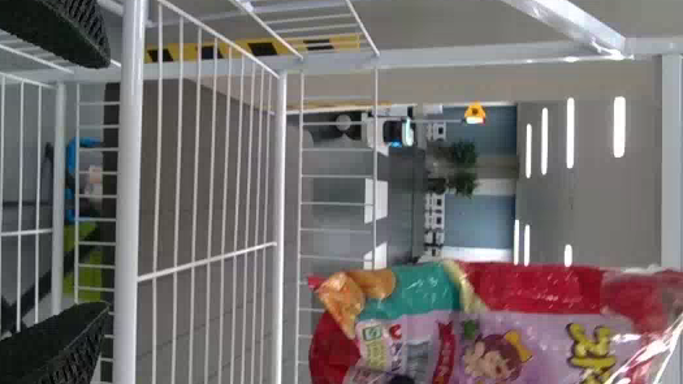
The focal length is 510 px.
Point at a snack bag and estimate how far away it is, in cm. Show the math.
Position in the image: (502, 366)
Opposite edges: (310, 371), (659, 383)
Apparent size = √((659 − 310)² + (383 − 371)²) = 349 px
Physical size ≈ 21.5 cm
Distance = focal length × physical size / apparent size = 510 × 21.5 / 349 = 31.4 cm
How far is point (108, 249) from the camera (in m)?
0.584
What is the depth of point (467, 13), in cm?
144.4
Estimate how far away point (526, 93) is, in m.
1.928
